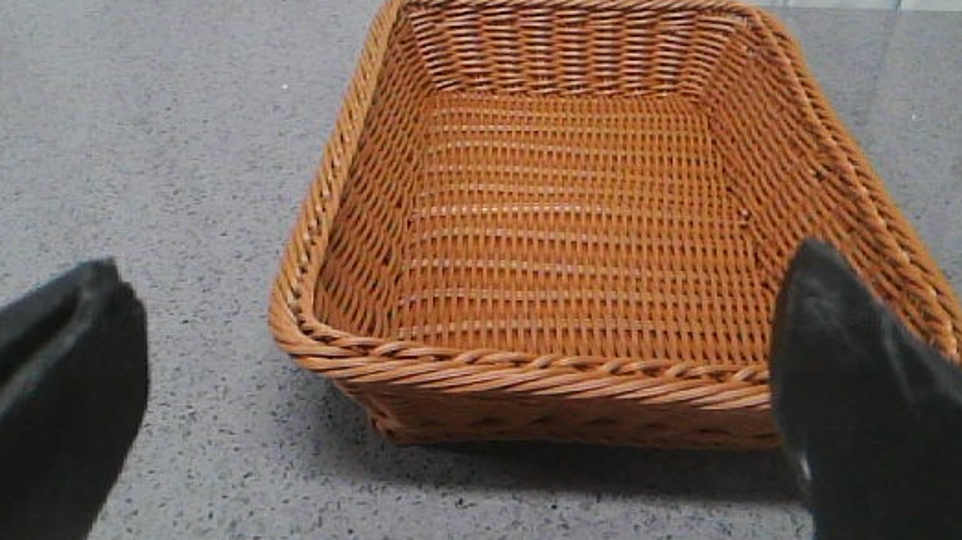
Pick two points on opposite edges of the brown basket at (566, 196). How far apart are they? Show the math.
Physical size ≈ 24.4 cm
Opposite edges: (300, 214), (908, 225)
Size in the image = √((908 − 300)² + (225 − 214)²) = 608 px
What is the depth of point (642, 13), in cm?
56.8
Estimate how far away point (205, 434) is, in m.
0.346
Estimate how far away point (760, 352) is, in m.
0.375
